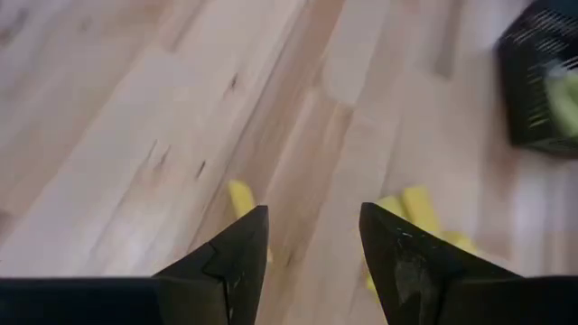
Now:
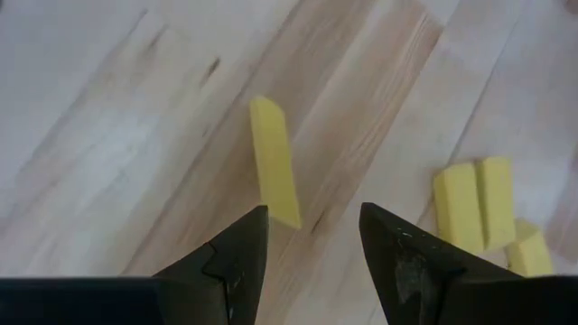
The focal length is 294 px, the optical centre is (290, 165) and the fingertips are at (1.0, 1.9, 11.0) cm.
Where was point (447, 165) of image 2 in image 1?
[378, 199]
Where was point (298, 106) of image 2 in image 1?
[261, 181]
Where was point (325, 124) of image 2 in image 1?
[282, 189]
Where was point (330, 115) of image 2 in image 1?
[285, 182]
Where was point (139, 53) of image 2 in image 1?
[154, 168]
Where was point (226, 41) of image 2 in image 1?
[207, 149]
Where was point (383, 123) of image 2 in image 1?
[324, 182]
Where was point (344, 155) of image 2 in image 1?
[299, 208]
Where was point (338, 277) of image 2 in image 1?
[312, 299]
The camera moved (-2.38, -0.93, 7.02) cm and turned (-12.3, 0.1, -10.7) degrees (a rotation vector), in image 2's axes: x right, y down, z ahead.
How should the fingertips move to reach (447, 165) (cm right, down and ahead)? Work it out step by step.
Same point in image 1: (378, 199)
Lens distortion: small
Without the rotation = (378, 199) rotated by (12.3, -0.1, 10.7) degrees = (375, 152)
Parallax in x = 375 - 447 = -72 px
Pixels from centre = 375 - 290 = 85 px
Depth = (focal length * move right - pixels from centre * move ahead) / parallax = (294 * (-2.38) - 85 * 7.02) / (-72) = (-699.72 - 596.7) / (-72) = -1296.42 / (-72) = 18.0 cm
Right of the camera = (x - centre x) * depth / focal length = (447 - 290) * 18.0 / 294 = 9.6 cm
Down from the camera = (y - centre y) * depth / focal length = (165 - 165) * 18.0 / 294 = 0.0 cm
Offset = (right, down, depth) - fingertips = (9.6, 0.0, 18.0) - (1.0, 1.9, 11.0) = (8.6, -1.9, 7.0) cm
If I closed now, would that point be between the fingertips? no
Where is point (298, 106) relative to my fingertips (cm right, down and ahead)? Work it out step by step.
Same point in image 1: (261, 181)
Lens distortion: small
Without the rotation = (261, 181) rotated by (12.3, -0.1, 10.7) degrees = (264, 112)
Parallax in x = 264 - 298 = -34 px
Pixels from centre = 264 - 290 = -26 px
Depth = (focal length * move right - pixels from centre * move ahead) / parallax = (294 * (-2.38) - (-26) * 7.02) / (-34) = (-699.72 - (-182.52)) / (-34) = -517.2 / (-34) = 15.2 cm
Right of the camera = (x - centre x) * depth / focal length = (298 - 290) * 15.2 / 294 = 0.4 cm
Down from the camera = (y - centre y) * depth / focal length = (106 - 165) * 15.2 / 294 = -3.1 cm
Offset = (right, down, depth) - fingertips = (0.4, -3.1, 15.2) - (1.0, 1.9, 11.0) = (-0.6, -5.0, 4.2) cm
If I closed now, would that point be between the fingertips? no
